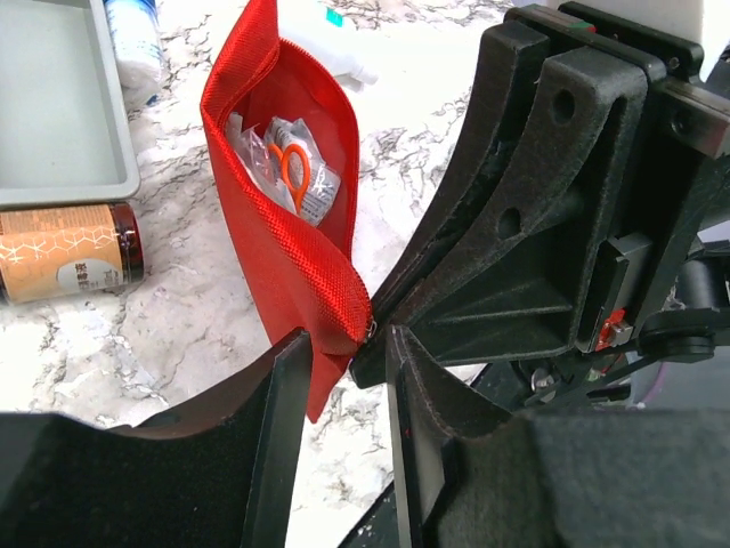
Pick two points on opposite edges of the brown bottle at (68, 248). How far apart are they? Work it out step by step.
True span ≈ 4.3 cm
Edge pixels: (66, 206), (72, 293)
Span in the image = √((72 - 66)² + (293 - 206)²) = 87 px
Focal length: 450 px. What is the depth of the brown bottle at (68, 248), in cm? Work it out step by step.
Depth = focal length × true span / span in the image = 450 × 4.3 / 87 = 22.2 cm
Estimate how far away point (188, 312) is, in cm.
27.2
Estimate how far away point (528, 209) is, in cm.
11.8
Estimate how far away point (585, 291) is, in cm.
14.1
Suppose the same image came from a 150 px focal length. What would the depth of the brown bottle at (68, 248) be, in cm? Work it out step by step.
Depth = focal length × true span / span in the image = 150 × 4.3 / 87 = 7.4 cm
